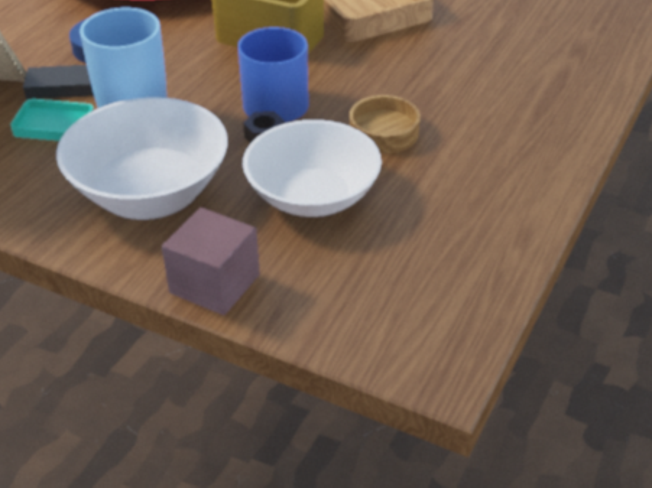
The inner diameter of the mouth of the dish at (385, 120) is 6 centimetres.
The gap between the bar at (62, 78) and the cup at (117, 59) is 2 centimetres.
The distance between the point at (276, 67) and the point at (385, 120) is 11 centimetres.
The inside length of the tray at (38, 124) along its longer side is 6 centimetres.
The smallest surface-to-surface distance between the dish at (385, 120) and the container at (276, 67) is 5 centimetres.
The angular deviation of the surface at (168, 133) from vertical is 33°.
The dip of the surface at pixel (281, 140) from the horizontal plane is 63°.
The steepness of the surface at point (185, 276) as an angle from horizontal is 90°.
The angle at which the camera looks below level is 43°.
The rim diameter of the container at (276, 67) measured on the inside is 6 centimetres.
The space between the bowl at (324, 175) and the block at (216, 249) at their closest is 5 centimetres.
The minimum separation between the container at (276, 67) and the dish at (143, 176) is 6 centimetres.
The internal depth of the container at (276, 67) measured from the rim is 6 centimetres.
